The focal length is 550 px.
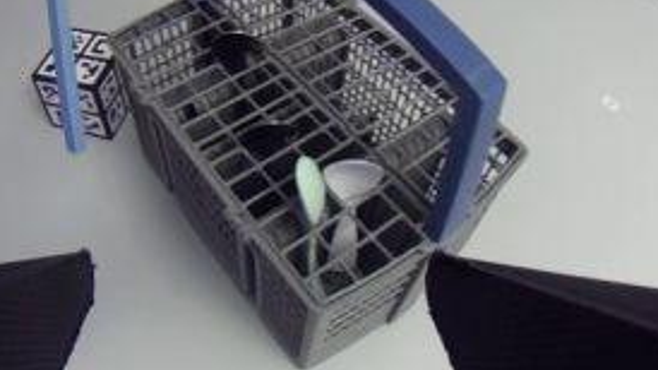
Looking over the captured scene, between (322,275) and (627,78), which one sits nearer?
(322,275)

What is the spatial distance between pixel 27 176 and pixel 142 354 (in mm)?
177

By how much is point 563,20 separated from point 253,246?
46.9 cm

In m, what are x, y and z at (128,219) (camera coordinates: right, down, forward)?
(-0.143, 0.027, 0.375)

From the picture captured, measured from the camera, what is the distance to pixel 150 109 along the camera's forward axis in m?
0.291

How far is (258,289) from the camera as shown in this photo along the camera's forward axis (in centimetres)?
30.5

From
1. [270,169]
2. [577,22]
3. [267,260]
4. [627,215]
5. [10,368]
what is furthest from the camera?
[577,22]

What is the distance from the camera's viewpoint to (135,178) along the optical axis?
1.294 feet

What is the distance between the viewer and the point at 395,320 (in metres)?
0.352

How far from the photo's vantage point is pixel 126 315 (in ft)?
1.097

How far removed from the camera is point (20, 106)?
423mm

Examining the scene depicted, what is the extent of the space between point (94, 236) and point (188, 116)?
0.129 meters

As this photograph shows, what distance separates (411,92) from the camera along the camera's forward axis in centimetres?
31.1

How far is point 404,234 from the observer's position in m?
0.257

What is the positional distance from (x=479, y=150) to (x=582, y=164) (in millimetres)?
286

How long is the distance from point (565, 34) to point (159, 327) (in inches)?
19.34

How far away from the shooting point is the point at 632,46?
545mm

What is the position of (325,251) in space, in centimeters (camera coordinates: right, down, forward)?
(-0.1, 3.1, 25.2)

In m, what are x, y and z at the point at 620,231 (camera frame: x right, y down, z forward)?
(0.241, 0.044, 0.405)

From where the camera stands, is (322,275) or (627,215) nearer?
(322,275)

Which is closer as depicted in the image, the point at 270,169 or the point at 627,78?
the point at 270,169

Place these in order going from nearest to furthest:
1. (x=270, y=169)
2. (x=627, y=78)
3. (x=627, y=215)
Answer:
1. (x=270, y=169)
2. (x=627, y=215)
3. (x=627, y=78)

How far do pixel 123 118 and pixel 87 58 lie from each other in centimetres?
6.3
